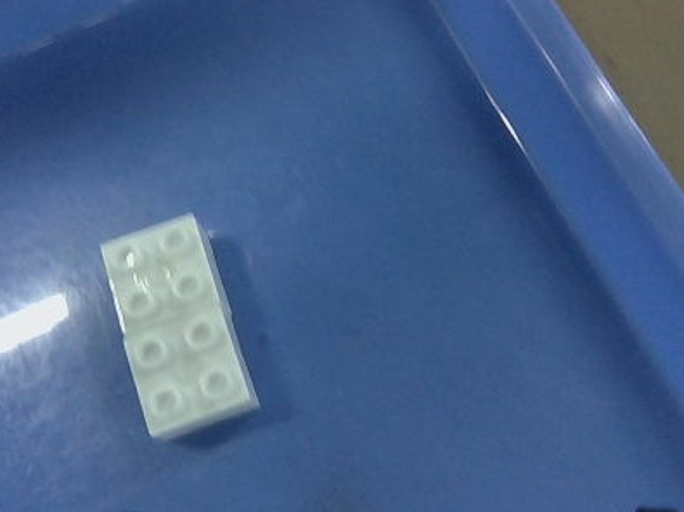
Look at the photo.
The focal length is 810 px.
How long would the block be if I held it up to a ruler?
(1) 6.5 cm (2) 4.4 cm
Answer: (1) 6.5 cm
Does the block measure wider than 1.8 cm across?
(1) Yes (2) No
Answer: (1) Yes
